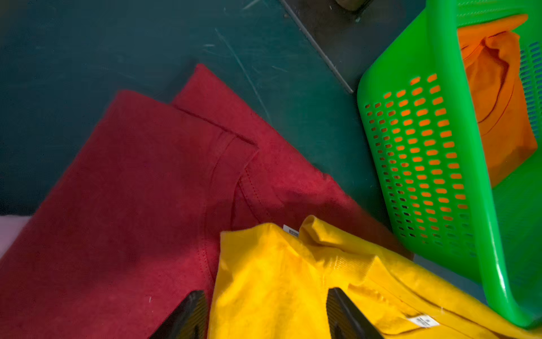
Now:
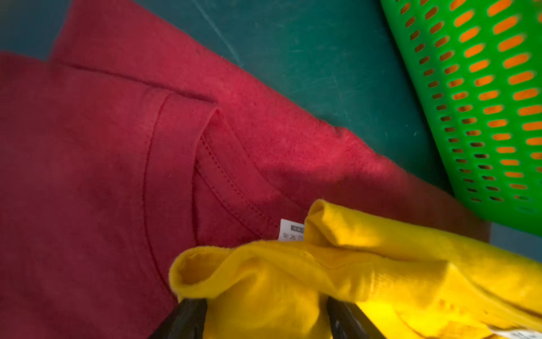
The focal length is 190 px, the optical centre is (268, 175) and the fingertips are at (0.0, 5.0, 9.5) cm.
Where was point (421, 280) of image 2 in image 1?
[361, 262]
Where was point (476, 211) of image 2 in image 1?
[404, 243]
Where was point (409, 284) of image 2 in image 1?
[355, 264]
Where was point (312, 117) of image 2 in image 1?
[310, 164]
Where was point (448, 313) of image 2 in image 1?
[382, 304]
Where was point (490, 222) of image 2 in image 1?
[413, 253]
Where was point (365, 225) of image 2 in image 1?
[336, 232]
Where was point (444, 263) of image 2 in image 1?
[373, 255]
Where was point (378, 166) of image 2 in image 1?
[345, 202]
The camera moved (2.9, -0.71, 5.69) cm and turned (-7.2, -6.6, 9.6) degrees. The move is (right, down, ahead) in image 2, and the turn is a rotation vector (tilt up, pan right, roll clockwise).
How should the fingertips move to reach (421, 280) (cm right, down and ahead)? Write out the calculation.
In image 1: (361, 262)
Lens distortion: small
With the camera's turn undone = (361, 262) rotated by (7.2, 6.6, -9.6) degrees = (397, 221)
Shift in y = 221 - 280 = -59 px
Pixels from centre = 221 - 175 = 46 px
Depth = (focal length * move down - pixels from centre * move ahead) / shift = (190 * (-0.71) - 46 * 5.69) / (-59) = (-134.9 - 261.74) / (-59) = -396.64 / (-59) = 6.7 cm
Right of the camera ~ 5.4 cm
Down from the camera ~ 3.5 cm
Offset = (right, down, depth) - fingertips = (5.4, 3.5, 6.7) - (0.0, 5.0, 9.5) = (5.4, -1.5, -2.8) cm
Between the fingers? no
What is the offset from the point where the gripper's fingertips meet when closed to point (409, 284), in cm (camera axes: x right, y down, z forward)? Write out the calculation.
In image 1: (355, 264)
Lens distortion: small
With the camera's turn undone = (355, 264) rotated by (7.2, 6.6, -9.6) degrees = (390, 224)
Shift in y = 224 - 284 = -60 px
Pixels from centre = 224 - 175 = 49 px
Depth = (focal length * move down - pixels from centre * move ahead) / shift = (190 * (-0.71) - 49 * 5.69) / (-60) = (-134.9 - 278.81) / (-60) = -413.71 / (-60) = 6.9 cm
Right of the camera ~ 5.1 cm
Down from the camera ~ 3.7 cm
Offset = (right, down, depth) - fingertips = (5.1, 3.7, 6.9) - (0.0, 5.0, 9.5) = (5.1, -1.3, -2.6) cm
Between the fingers? no
